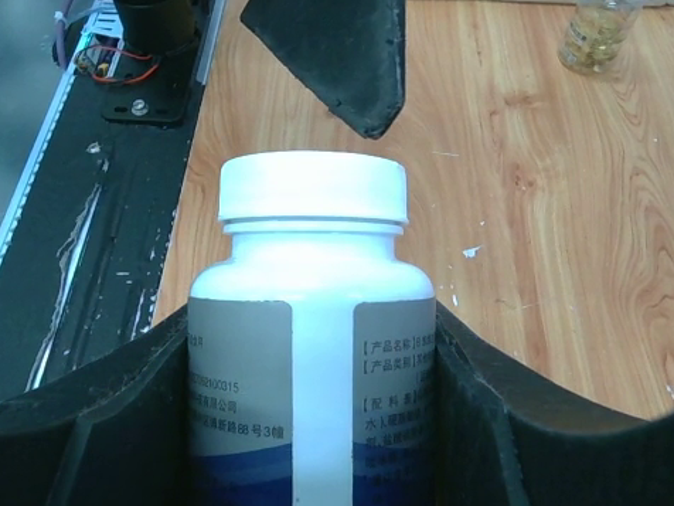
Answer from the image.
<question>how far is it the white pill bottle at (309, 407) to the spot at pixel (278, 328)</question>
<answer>Just about 0.014 meters.</answer>
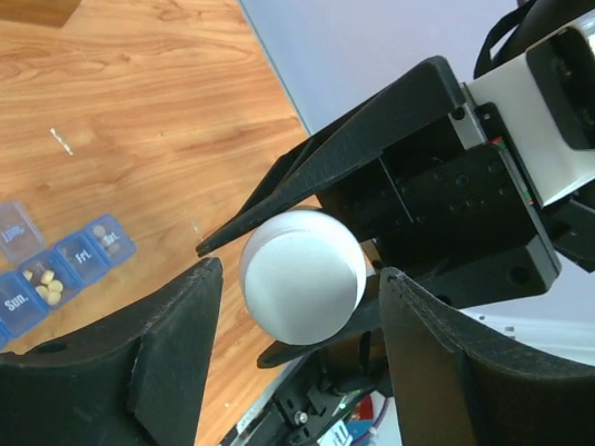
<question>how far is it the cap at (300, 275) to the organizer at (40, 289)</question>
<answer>Just about 0.242 meters.</answer>
